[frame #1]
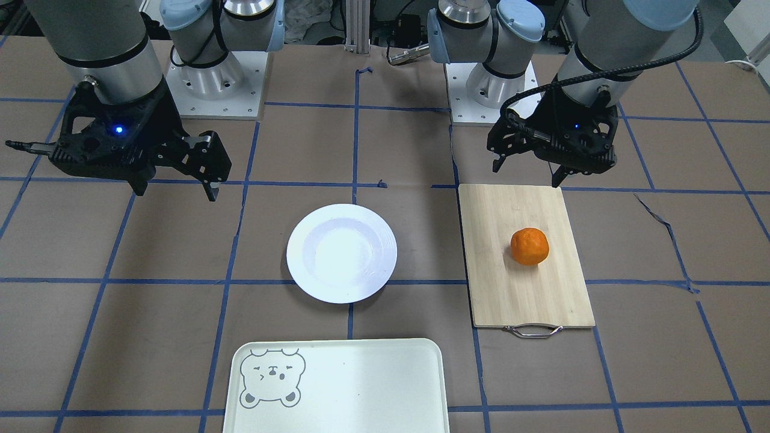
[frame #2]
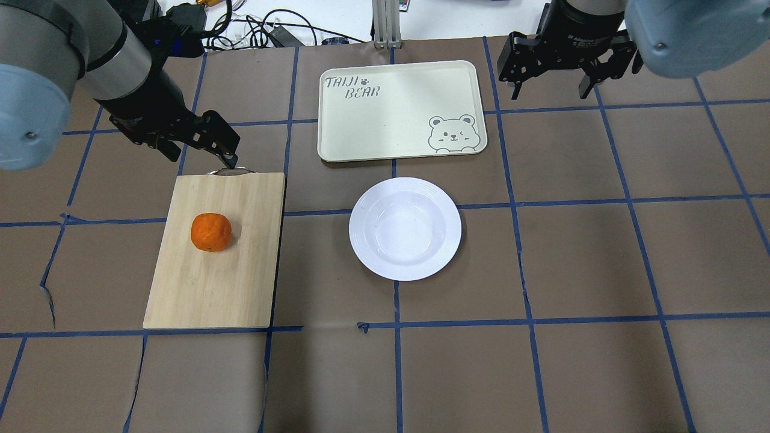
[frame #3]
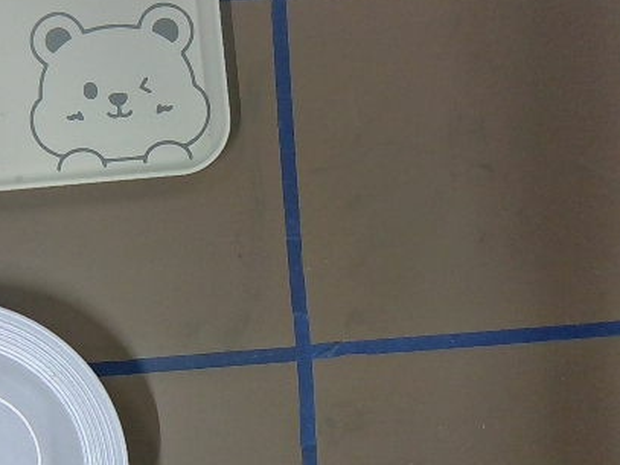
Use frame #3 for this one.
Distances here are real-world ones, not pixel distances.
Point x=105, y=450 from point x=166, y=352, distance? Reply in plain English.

Around 7.3 centimetres, point to point.

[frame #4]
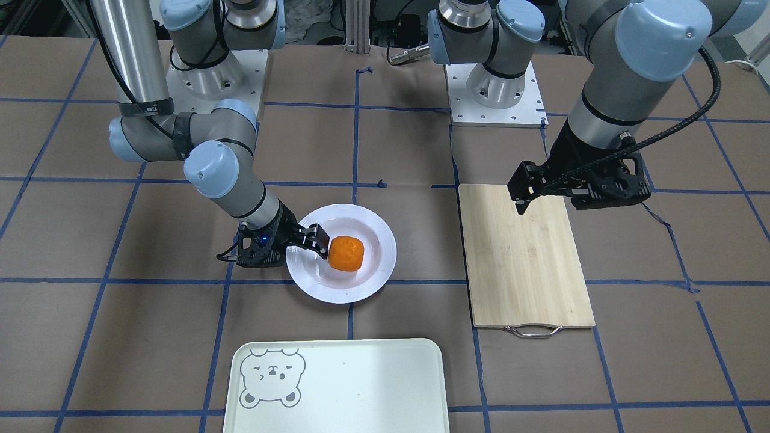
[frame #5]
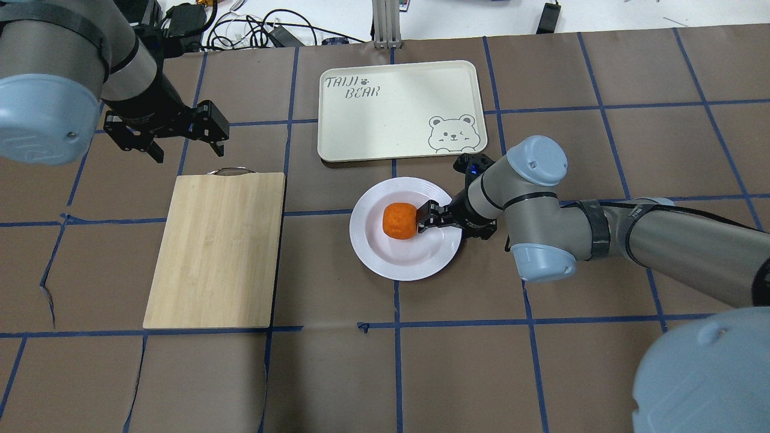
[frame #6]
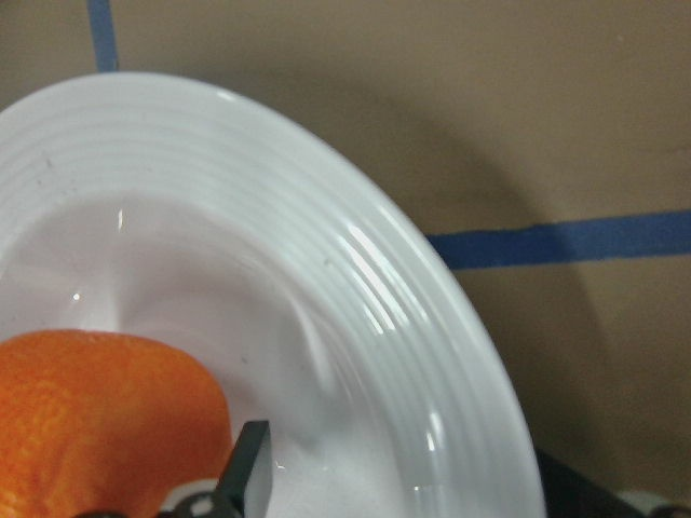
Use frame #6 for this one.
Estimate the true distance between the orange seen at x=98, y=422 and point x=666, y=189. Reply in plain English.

approx 14.0 centimetres

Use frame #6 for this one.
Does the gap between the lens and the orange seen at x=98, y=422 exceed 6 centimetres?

Yep.

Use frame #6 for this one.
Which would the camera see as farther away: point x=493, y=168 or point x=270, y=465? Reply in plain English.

That's point x=270, y=465.

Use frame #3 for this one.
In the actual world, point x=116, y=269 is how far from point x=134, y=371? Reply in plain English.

My estimate is 6.9 centimetres.

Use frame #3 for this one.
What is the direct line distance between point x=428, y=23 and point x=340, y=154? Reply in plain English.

Straight line: 10.3 centimetres.

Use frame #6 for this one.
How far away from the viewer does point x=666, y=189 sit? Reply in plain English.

Its depth is about 11.1 centimetres.

